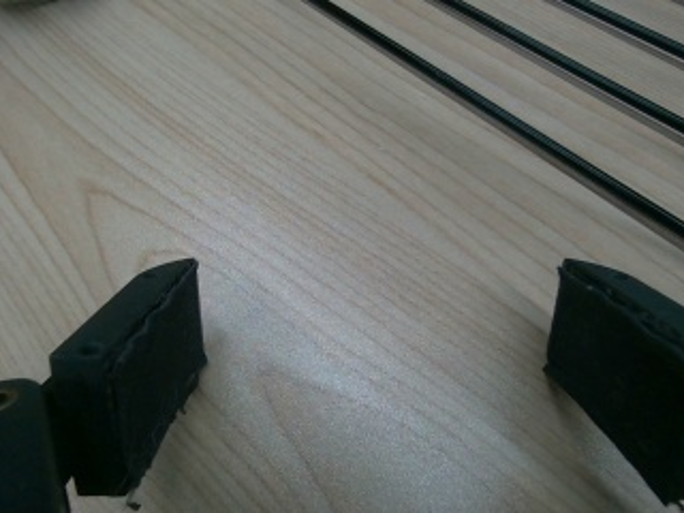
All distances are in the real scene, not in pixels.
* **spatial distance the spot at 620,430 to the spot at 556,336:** 1.9 centimeters
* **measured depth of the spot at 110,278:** 11.0 centimeters
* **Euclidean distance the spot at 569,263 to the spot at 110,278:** 10.0 centimeters
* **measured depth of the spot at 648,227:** 11.8 centimeters
